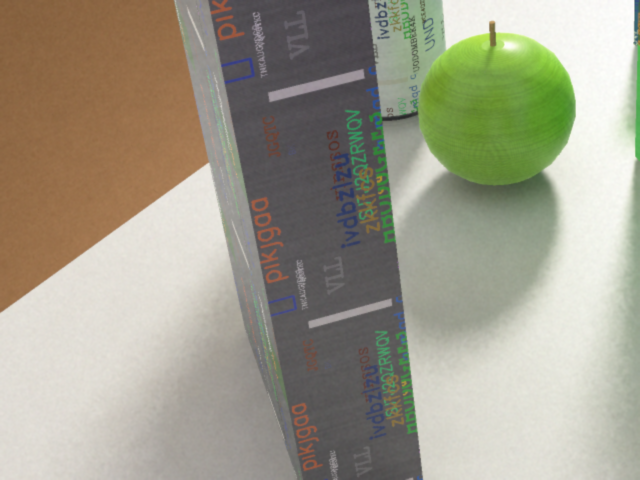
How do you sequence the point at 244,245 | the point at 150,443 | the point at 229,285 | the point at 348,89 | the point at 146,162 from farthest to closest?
the point at 146,162 → the point at 229,285 → the point at 150,443 → the point at 244,245 → the point at 348,89

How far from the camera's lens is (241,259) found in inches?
15.79

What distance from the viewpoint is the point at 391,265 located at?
35.1cm

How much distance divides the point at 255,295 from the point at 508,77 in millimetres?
162

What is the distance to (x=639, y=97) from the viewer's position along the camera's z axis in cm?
51.2

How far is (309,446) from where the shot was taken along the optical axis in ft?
1.254

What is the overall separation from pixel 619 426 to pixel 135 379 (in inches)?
6.73

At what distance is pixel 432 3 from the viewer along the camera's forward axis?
0.551 meters

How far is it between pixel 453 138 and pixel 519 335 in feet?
0.290

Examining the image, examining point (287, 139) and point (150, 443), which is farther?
point (150, 443)

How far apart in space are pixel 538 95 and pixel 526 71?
1.1 cm

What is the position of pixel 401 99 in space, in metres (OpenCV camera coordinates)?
(0.036, -0.062, 0.568)

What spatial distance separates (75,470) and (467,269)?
0.538 feet

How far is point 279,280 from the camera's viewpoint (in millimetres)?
344

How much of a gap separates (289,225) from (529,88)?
18.8cm

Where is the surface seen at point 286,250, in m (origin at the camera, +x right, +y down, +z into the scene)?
(-0.009, 0.003, 0.339)

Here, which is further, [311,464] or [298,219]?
[311,464]

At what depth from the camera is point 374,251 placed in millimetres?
347

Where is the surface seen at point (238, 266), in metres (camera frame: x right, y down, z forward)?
(-0.027, 0.009, 0.422)

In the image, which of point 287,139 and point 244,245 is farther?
point 244,245

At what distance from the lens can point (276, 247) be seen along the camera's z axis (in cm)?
33.7

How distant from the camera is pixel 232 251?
43.2cm

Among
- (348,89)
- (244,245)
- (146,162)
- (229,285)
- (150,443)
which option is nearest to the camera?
(348,89)
